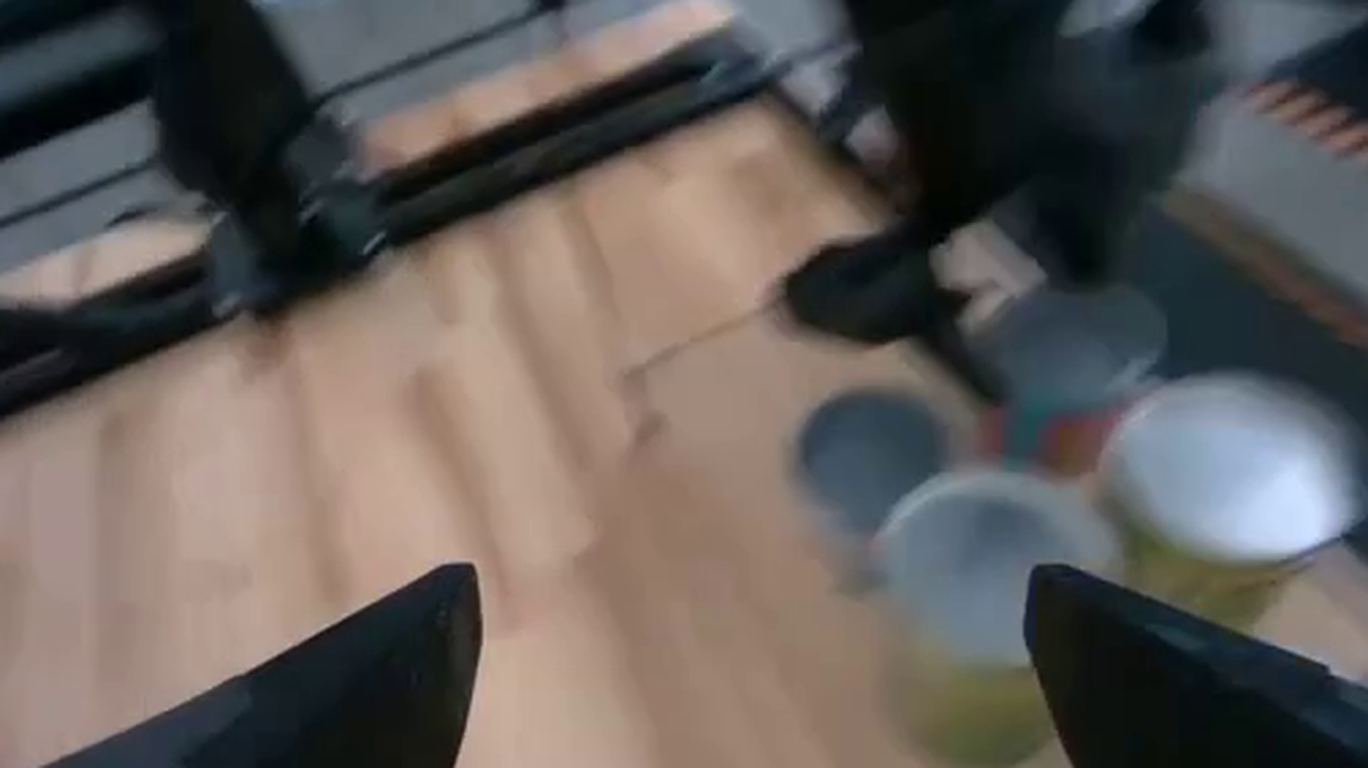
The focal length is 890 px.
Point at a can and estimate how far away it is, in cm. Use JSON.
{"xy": [1236, 478], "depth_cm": 27.5}
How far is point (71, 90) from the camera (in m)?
0.794
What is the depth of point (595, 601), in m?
0.446
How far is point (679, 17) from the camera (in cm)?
76.7
